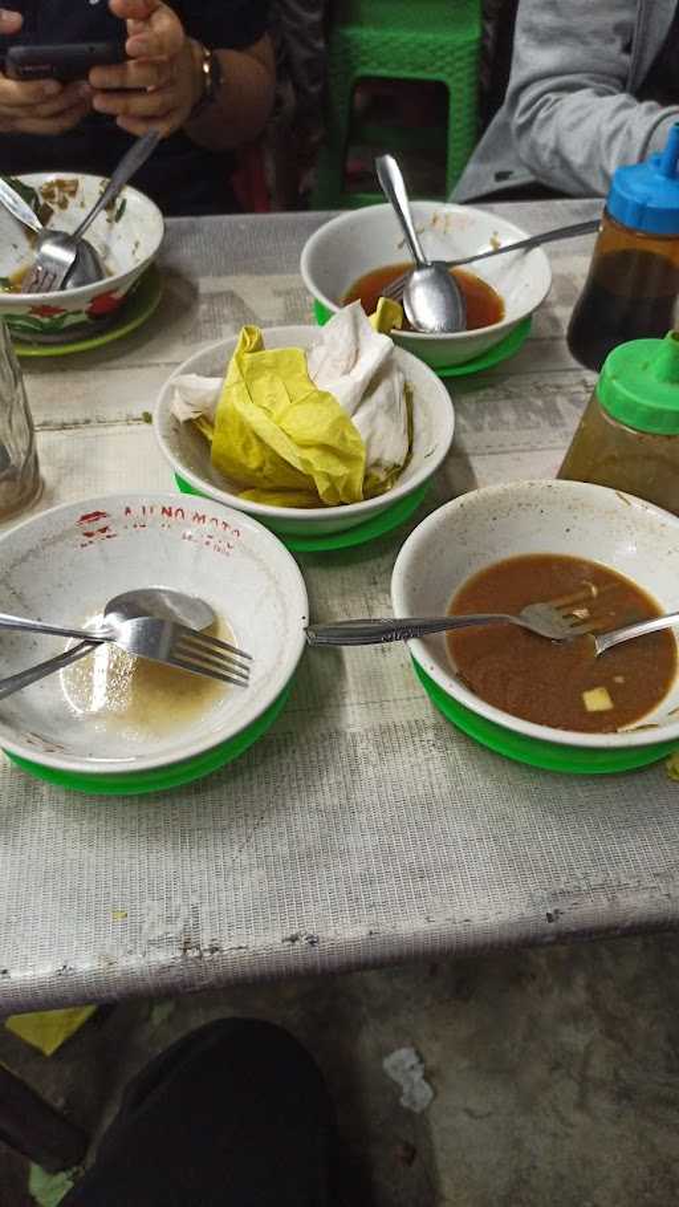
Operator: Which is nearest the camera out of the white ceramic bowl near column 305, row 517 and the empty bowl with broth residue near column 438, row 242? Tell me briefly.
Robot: The white ceramic bowl, it seems.
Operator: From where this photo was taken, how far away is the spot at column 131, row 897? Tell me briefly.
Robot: The spot at column 131, row 897 sits about 50 centimetres away.
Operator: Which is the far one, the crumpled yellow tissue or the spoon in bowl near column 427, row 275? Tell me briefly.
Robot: The spoon in bowl is further.
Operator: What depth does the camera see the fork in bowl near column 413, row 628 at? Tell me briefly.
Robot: It's roughly 52 centimetres from the lens.
